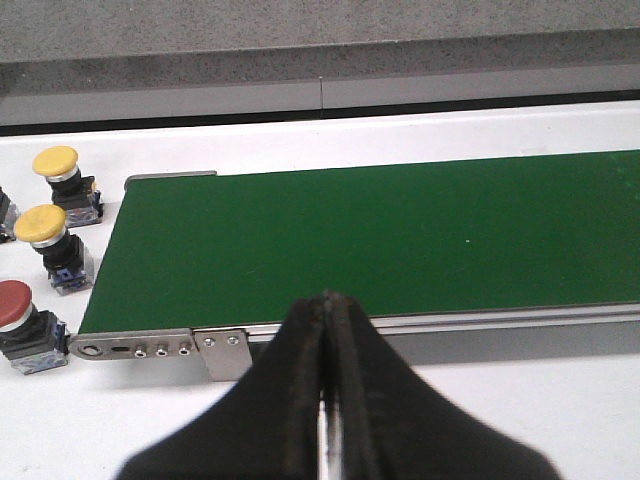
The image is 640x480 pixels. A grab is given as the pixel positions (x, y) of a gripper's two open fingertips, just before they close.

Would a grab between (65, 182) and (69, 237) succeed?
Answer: No

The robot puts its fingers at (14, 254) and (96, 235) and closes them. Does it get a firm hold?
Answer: Yes

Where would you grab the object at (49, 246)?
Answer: [[19, 265], [89, 226]]

